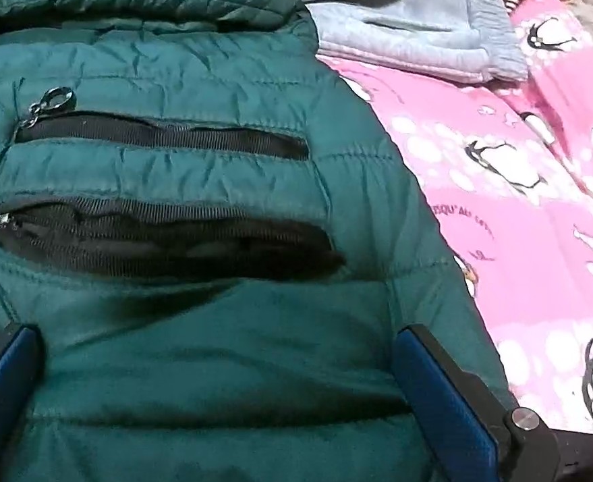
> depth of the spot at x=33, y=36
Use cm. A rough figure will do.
The camera is 17 cm from the spot at x=33, y=36.
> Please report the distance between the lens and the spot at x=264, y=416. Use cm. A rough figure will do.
It's 9 cm away.
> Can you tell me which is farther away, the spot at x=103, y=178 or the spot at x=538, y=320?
It would be the spot at x=538, y=320.
